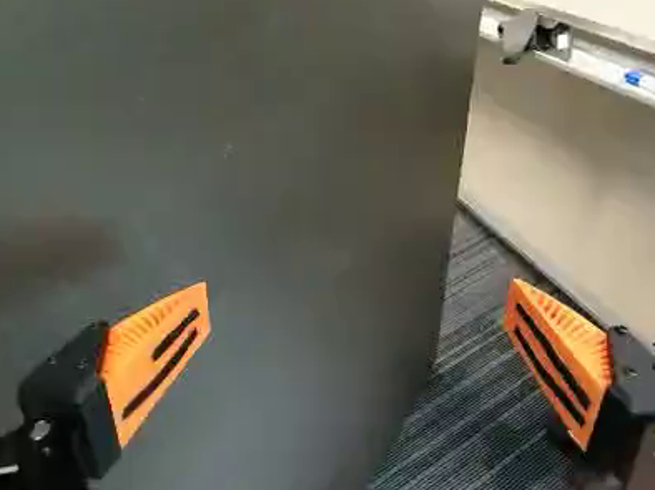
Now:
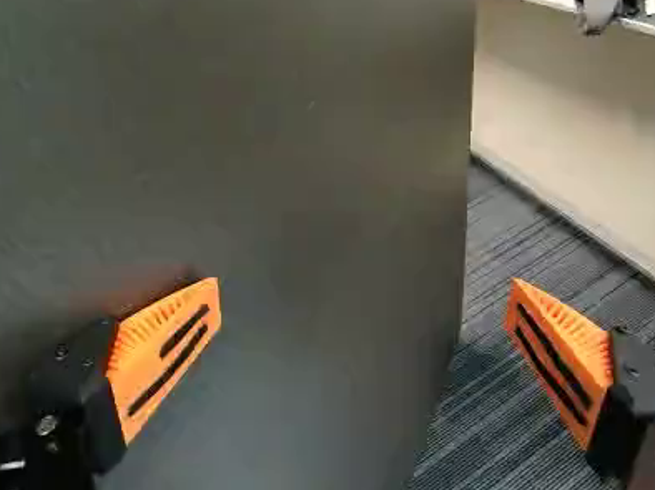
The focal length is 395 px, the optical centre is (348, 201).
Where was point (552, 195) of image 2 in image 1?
[487, 211]
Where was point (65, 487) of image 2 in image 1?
on the gripper
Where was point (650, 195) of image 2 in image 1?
[570, 215]
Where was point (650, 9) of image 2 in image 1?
[561, 44]
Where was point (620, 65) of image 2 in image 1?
[546, 93]
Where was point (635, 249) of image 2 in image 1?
[555, 267]
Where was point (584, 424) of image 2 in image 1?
on the gripper
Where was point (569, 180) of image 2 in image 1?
[503, 197]
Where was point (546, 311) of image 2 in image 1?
on the gripper
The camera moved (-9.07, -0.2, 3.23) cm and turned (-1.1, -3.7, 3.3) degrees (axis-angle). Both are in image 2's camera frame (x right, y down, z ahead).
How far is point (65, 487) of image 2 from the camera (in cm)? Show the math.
Same point in image 1: it moves with the camera, so can't triangulate
Depth by eye ≈ 9.0 cm
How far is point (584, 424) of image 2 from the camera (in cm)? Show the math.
Same point in image 1: it moves with the camera, so can't triangulate
Depth by eye ≈ 12.1 cm
